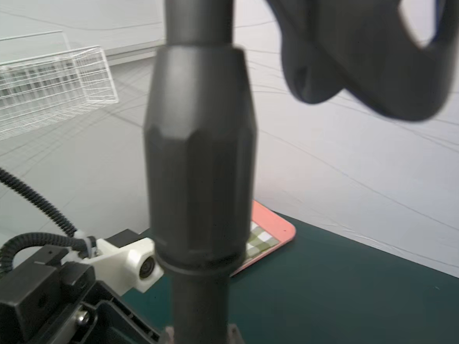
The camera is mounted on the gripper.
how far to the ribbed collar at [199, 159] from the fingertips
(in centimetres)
7.1 centimetres.
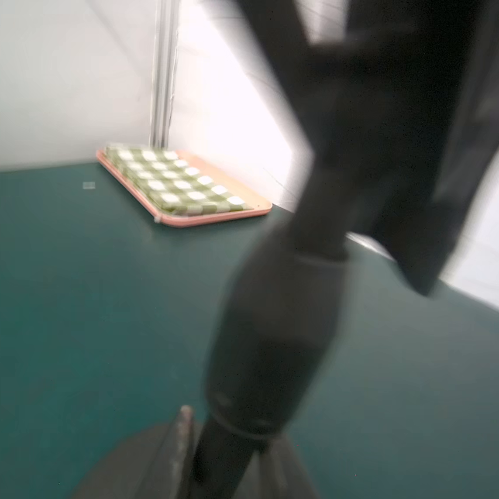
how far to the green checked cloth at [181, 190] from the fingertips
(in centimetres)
44.2 centimetres.
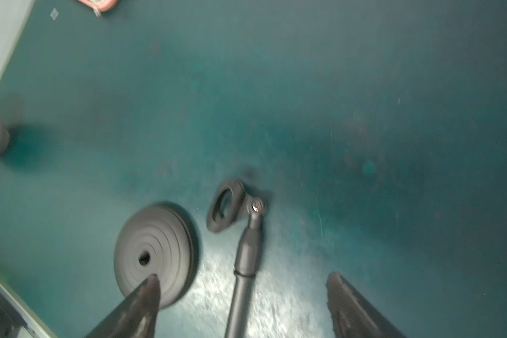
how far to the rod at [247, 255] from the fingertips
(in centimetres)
11.9 centimetres.
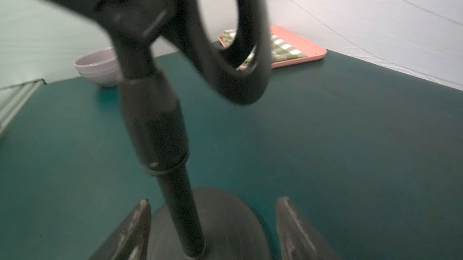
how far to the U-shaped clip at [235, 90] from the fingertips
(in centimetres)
6.2 centimetres.
